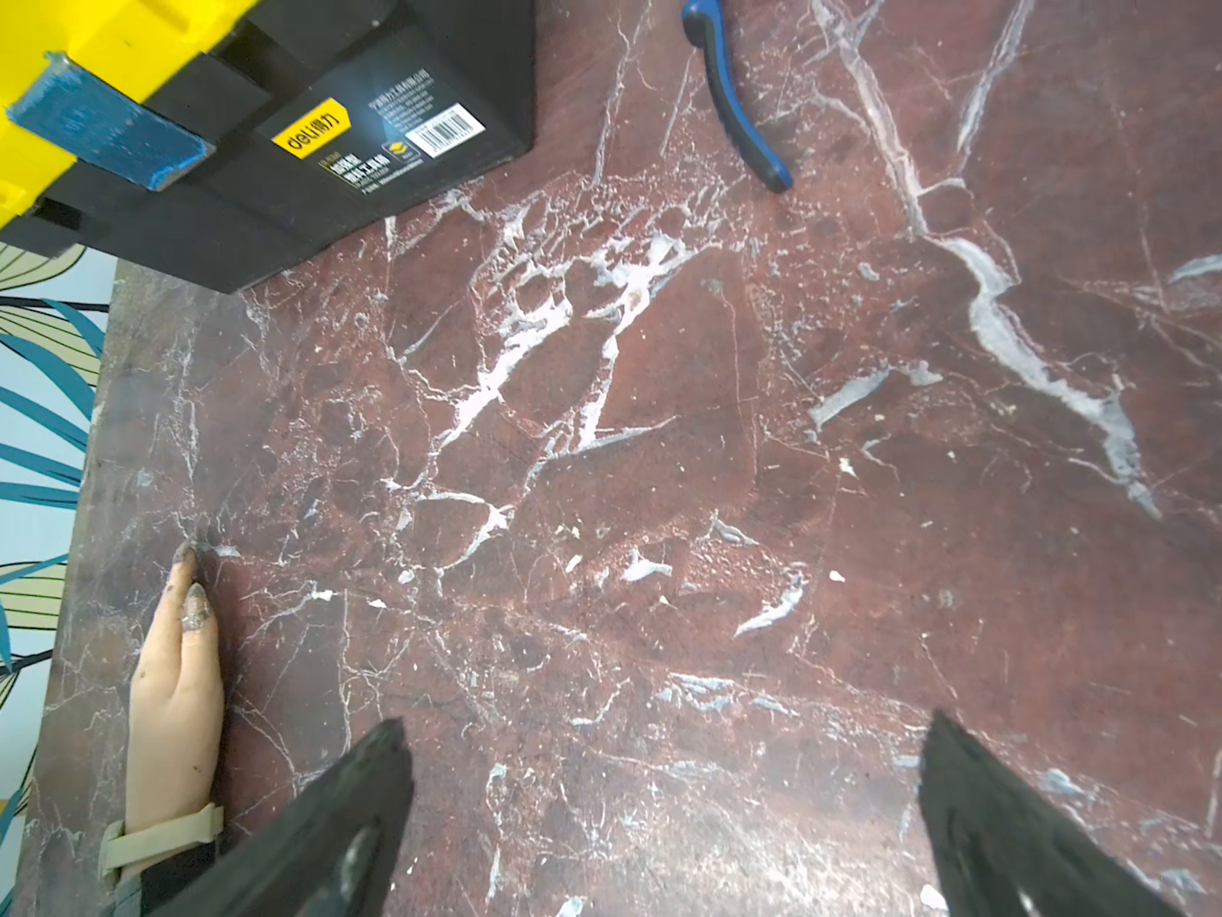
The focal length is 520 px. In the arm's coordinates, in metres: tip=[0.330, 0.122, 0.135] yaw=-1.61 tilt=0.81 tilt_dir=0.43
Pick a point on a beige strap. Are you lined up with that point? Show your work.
Beige strap: at (164, 834)
Where the gripper would land, going straight down: (798, 663)
Gap right in the image ≈ -0.376 m
Gap up in the image ≈ -0.110 m
Image right, in the arm's axes = (cos(yaw), sin(yaw)) = (cos(-1.61), sin(-1.61)) = (-0.039, -0.999)
Image up, in the arm's axes = (-sin(yaw), cos(yaw)) = (0.999, -0.039)
Move = gap right · image right + gap up · image up = -0.376 · (-0.039, -0.999) + (-0.110) · (0.999, -0.039) = (-0.095, 0.380) m
New position = tip + move = (0.330, 0.122) + (-0.095, 0.380) = (0.235, 0.502) m
Length of the move = √((-0.095)² + 0.380²) = 0.392 m
Lined up (within 0.02 m)? 0.392 ≥ 0.02, so no
